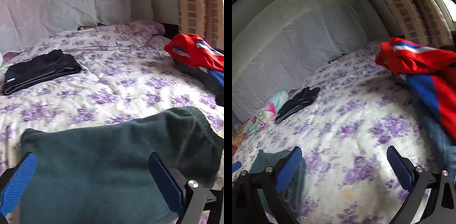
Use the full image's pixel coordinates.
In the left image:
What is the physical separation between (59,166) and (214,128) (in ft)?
0.91

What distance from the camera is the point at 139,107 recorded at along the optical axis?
293 millimetres

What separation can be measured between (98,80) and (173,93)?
0.21 meters

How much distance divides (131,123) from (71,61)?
0.40 m

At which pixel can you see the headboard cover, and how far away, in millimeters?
(10, 7), 486 millimeters

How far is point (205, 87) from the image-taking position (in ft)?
1.24

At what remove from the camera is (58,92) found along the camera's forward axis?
1.130ft

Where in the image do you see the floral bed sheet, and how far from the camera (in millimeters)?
(93, 92), 340 millimeters

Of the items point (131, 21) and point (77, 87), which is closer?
point (77, 87)

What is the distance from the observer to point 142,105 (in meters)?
0.30

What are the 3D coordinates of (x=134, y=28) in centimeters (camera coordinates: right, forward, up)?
(14.8, 76.8, 50.2)

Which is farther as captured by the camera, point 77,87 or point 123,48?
point 123,48

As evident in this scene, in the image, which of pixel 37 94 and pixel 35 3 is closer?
pixel 37 94

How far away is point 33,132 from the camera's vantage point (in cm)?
19.6

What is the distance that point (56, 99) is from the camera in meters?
0.32

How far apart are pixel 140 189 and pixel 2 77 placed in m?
0.65

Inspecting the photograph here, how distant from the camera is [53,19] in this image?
62.2 centimetres

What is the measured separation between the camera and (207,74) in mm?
359

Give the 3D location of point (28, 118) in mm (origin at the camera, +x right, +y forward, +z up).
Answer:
(-173, 267, -13)
